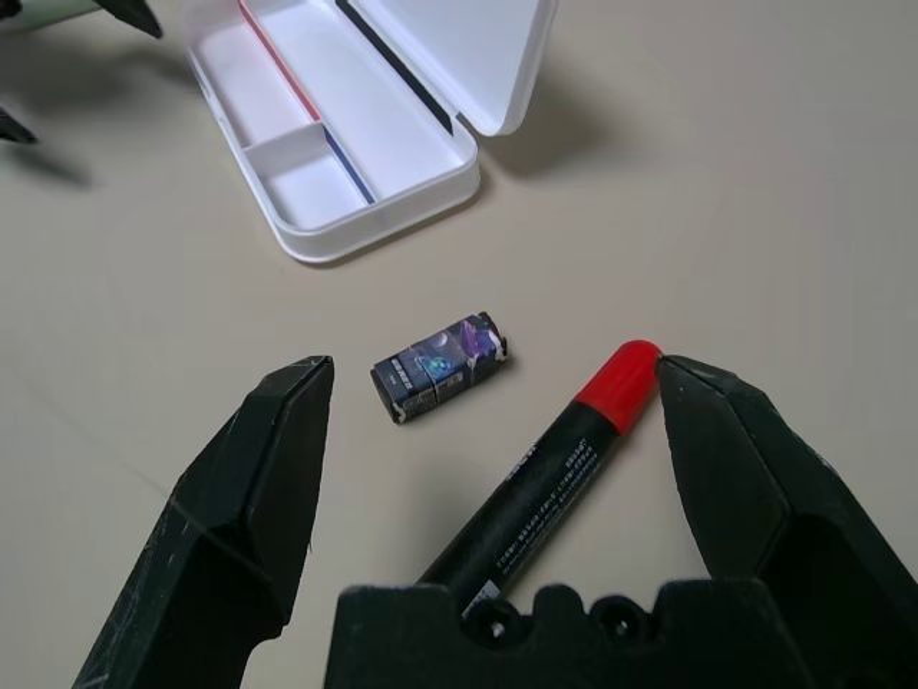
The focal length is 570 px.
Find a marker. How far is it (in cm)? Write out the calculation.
Position in the image: (552, 468)
Opposite edges: (527, 454), (577, 497)
Span in the image = √((577 − 527)² + (497 − 454)²) = 66 px
Actual span ≈ 1.7 cm
Distance = focal length × actual span / span in the image = 570 × 1.7 / 66 = 14.7 cm
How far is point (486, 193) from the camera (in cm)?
22.2
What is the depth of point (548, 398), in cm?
17.5
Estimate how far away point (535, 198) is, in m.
0.219
